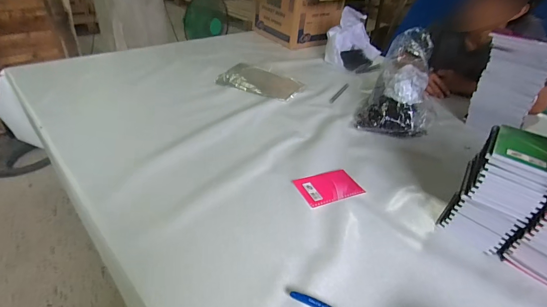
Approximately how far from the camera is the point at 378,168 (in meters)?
0.701

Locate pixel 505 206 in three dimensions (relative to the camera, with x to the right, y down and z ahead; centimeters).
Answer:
(36.2, 8.3, 48.2)

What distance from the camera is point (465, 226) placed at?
1.759 feet

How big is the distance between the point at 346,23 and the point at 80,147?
102.3 centimetres

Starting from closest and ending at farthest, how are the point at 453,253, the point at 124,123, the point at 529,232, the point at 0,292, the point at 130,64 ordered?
the point at 529,232 < the point at 453,253 < the point at 124,123 < the point at 130,64 < the point at 0,292

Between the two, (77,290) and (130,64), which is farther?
(77,290)

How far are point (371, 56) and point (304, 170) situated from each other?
82.6 cm

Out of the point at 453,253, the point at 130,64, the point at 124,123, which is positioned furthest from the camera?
the point at 130,64

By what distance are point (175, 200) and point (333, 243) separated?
0.969ft

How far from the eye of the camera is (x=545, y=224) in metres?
0.448

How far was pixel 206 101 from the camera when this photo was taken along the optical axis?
2.897 feet

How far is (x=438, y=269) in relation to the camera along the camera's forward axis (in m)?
0.506

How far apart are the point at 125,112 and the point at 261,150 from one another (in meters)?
0.413

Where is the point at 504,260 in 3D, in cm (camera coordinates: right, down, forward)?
(39.1, 18.2, 52.3)

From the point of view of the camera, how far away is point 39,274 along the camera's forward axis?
1294 mm

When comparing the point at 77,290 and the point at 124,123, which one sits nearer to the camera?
the point at 124,123

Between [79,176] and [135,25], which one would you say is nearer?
[79,176]

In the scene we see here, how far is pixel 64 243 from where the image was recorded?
4.679 ft

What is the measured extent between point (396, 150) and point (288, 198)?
360mm

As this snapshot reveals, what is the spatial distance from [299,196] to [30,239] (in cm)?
147.9

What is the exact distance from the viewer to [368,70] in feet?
3.971

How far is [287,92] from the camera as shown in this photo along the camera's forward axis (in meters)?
1.005

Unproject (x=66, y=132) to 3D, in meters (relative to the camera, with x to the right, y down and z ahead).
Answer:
(-0.481, -0.049, 0.722)
